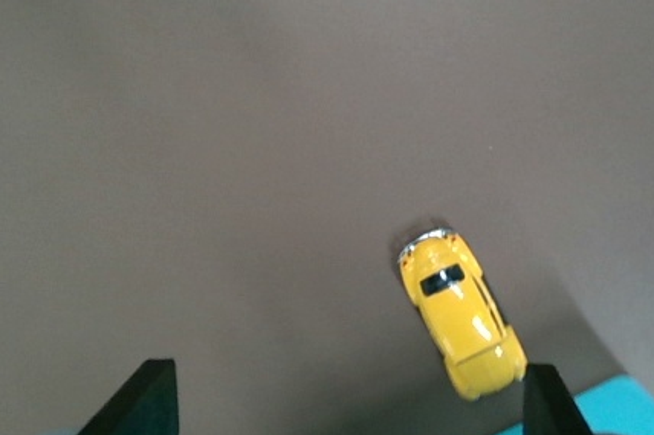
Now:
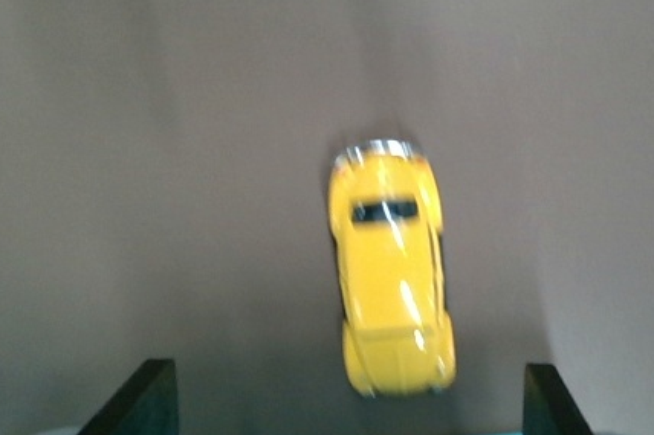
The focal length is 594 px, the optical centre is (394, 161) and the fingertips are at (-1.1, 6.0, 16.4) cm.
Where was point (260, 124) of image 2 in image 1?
[342, 252]
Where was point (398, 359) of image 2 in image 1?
[487, 369]
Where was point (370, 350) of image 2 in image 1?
[467, 370]
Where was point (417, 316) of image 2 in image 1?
[489, 336]
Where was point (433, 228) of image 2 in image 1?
[476, 276]
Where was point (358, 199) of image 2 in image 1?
[422, 278]
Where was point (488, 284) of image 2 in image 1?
[528, 296]
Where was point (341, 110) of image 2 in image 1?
[390, 222]
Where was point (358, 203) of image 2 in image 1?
[423, 281]
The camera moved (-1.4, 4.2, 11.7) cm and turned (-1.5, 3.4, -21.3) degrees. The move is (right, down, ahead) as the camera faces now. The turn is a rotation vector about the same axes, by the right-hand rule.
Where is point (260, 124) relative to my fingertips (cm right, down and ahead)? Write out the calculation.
Same point in image 1: (342, 252)
Lens distortion: small
Corrected for the turn = (342, 252) rotated by (1.5, -3.4, 21.3) degrees = (280, 205)
Disparity in y = 205 - 124 = 81 px
Pixels from centre = 205 - 161 = 44 px
Depth = (focal length * move down - pixels from centre * move ahead) / disparity = (594 * 4.2 - 44 * 11.7) / 81 = (2494.8 - 514.8) / 81 = 1980 / 81 = 24.4 cm
Right of the camera = (x - centre x) * depth / focal length = (260 - 394) * 24.4 / 594 = -5.5 cm
Down from the camera = (y - centre y) * depth / focal length = (124 - 161) * 24.4 / 594 = -1.5 cm
From the fingertips = (right, down, depth) - fingertips = (-5.5, -1.5, 24.4) - (-1.1, 6.0, 16.4) = (-4.4, -7.5, 8.0) cm
Is that point where the fingertips would close? no
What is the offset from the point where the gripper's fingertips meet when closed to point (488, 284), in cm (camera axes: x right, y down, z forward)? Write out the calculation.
Same point in image 1: (528, 296)
Lens distortion: small
Corrected for the turn = (528, 296) rotated by (1.5, -3.4, 21.3) degrees = (437, 311)
Disparity in x = 437 - 488 = -51 px
Pixels from centre = 437 - 394 = 43 px
Depth = (focal length * move right - pixels from centre * move ahead) / disparity = (594 * (-1.4) - 43 * 11.7) / (-51) = (-831.6 - 503.1) / (-51) = -1334.7 / (-51) = 26.2 cm
Right of the camera = (x - centre x) * depth / focal length = (488 - 394) * 26.2 / 594 = 4.1 cm
Down from the camera = (y - centre y) * depth / focal length = (284 - 161) * 26.2 / 594 = 5.4 cm
From the fingertips = (right, down, depth) - fingertips = (4.1, 5.4, 26.2) - (-1.1, 6.0, 16.4) = (5.2, -0.6, 9.8) cm
Is that point where the fingertips would close? no
